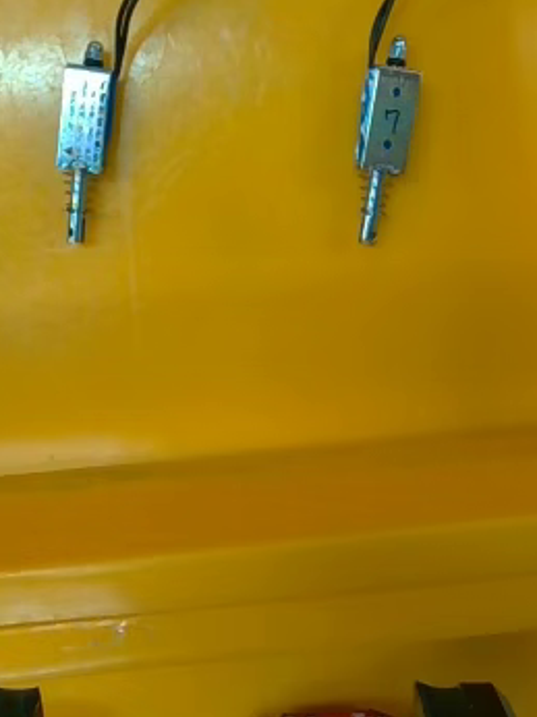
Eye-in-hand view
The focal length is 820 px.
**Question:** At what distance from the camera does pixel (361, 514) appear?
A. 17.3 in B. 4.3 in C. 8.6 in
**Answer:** C. 8.6 in

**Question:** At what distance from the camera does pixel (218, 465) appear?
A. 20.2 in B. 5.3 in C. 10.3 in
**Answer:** C. 10.3 in

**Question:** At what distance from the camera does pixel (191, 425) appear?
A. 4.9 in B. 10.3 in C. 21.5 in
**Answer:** B. 10.3 in

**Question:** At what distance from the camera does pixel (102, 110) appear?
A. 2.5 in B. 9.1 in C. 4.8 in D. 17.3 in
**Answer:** B. 9.1 in

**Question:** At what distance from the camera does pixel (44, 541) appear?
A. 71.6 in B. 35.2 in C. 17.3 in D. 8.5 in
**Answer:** D. 8.5 in

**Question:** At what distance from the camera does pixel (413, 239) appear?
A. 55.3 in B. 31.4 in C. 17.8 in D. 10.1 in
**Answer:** D. 10.1 in

